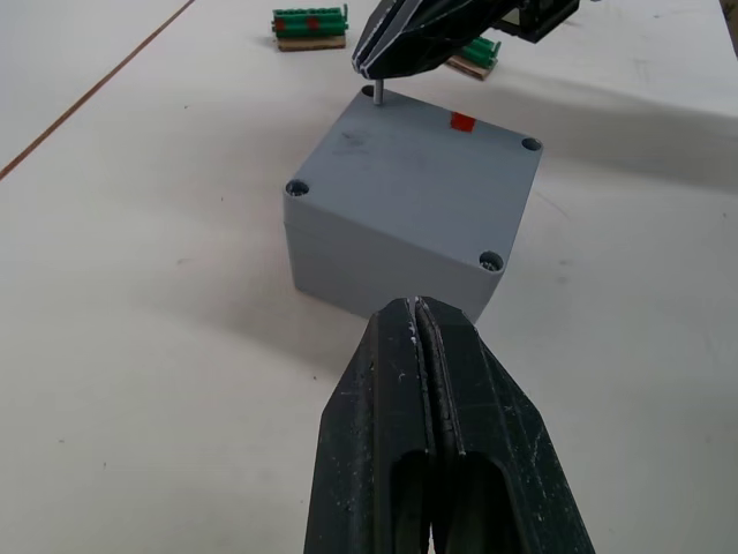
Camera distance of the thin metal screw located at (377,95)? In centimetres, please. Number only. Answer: 17.6
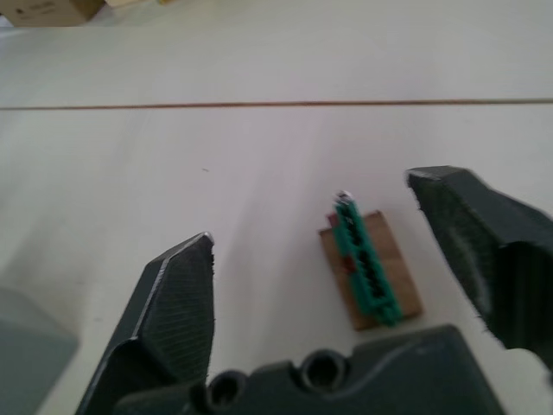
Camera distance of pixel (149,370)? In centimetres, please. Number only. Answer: 6.7
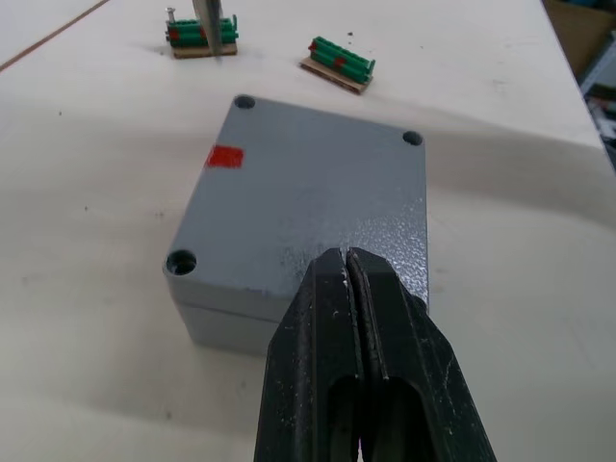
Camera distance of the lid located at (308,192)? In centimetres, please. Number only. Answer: 12.1
